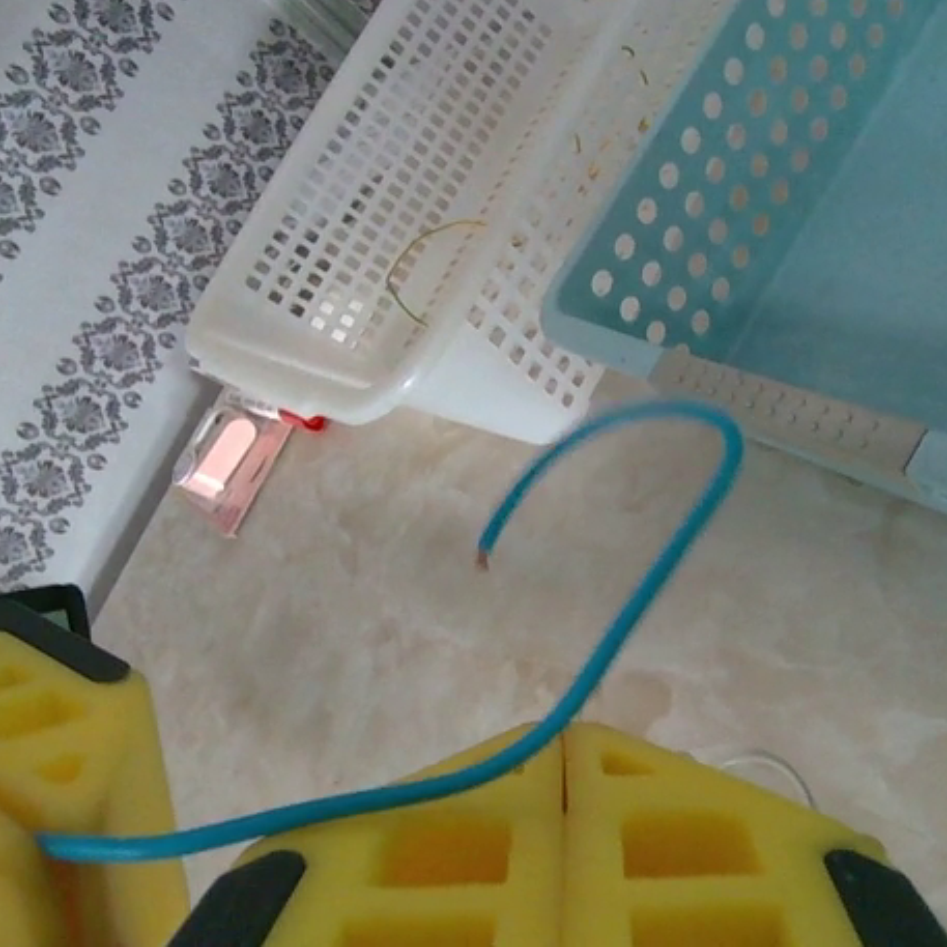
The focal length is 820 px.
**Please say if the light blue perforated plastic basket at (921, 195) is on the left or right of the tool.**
right

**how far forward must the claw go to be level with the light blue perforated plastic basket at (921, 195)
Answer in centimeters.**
23.5 cm

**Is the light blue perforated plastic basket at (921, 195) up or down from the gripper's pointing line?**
up

